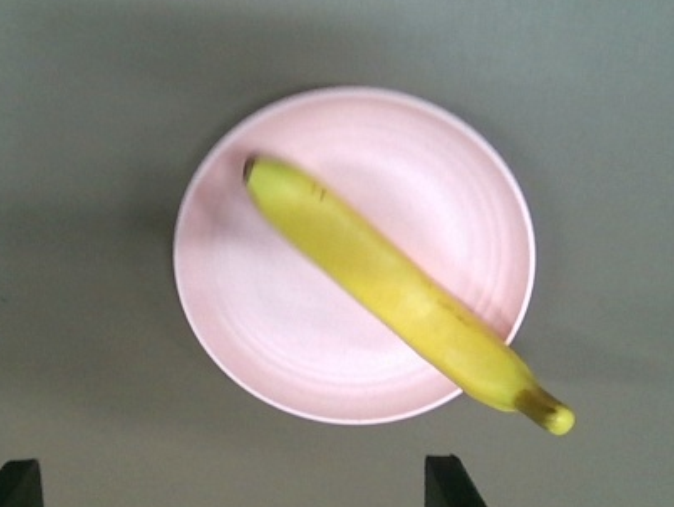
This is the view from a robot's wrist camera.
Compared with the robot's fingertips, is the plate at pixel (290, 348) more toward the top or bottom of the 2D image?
Top.
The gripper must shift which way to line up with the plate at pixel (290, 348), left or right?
Right.
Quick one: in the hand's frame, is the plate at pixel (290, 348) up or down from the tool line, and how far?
36 mm down.
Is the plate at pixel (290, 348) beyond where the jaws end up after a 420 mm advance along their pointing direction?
Nope.
